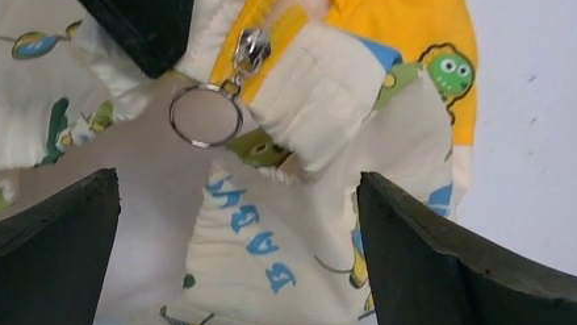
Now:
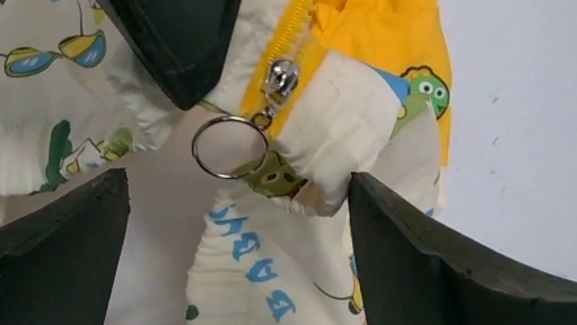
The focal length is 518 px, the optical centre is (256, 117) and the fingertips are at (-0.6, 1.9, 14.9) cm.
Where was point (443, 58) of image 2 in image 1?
[467, 35]
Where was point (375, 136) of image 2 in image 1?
[355, 103]
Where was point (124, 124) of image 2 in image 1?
[107, 97]
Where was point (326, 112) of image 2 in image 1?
[302, 80]
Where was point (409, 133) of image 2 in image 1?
[402, 103]
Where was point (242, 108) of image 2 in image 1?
[213, 77]
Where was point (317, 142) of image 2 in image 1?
[293, 109]
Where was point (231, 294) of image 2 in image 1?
[230, 264]
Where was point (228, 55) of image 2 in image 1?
[192, 25]
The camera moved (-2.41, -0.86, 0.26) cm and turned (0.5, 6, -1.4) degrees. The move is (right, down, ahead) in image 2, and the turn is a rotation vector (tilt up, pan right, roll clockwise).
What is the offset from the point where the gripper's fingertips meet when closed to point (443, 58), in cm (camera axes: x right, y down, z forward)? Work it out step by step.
Same point in image 1: (467, 35)
Lens distortion: small
Corrected for the turn = (467, 35) rotated by (-0.5, -6, 1.4) degrees = (408, 47)
Shift in x = 408 - 443 = -35 px
Pixels from centre = 408 - 256 = 152 px
Depth = (focal length · move right - pixels from centre · move ahead) / shift = (518 · (-2.41) - 152 · 0.26) / (-35) = (-1248.38 - 39.52) / (-35) = -1287.9 / (-35) = 36.8 cm
Right of the camera = (x - centre x) · depth / focal length = (443 - 256) · 36.8 / 518 = 13.3 cm
Down from the camera = (y - centre y) · depth / focal length = (58 - 117) · 36.8 / 518 = -4.2 cm
Offset = (right, down, depth) - fingertips = (13.3, -4.2, 36.8) - (-0.6, 1.9, 14.9) = (13.9, -6.1, 21.9) cm
Is that point where the fingertips would close? no
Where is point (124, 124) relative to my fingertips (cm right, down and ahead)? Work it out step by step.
Same point in image 1: (107, 97)
Lens distortion: small
Corrected for the turn = (107, 97) rotated by (-0.5, -6, 1.4) degrees = (47, 96)
Shift in x = 47 - 124 = -77 px
Pixels from centre = 47 - 256 = -209 px
Depth = (focal length · move right - pixels from centre · move ahead) / shift = (518 · (-2.41) - (-209) · 0.26) / (-77) = (-1248.38 - (-54.34)) / (-77) = -1194.04 / (-77) = 15.5 cm
Right of the camera = (x - centre x) · depth / focal length = (124 - 256) · 15.5 / 518 = -3.9 cm
Down from the camera = (y - centre y) · depth / focal length = (124 - 117) · 15.5 / 518 = 0.2 cm
Offset = (right, down, depth) - fingertips = (-3.9, 0.2, 15.5) - (-0.6, 1.9, 14.9) = (-3.3, -1.7, 0.6) cm
Is that point where the fingertips would close? no
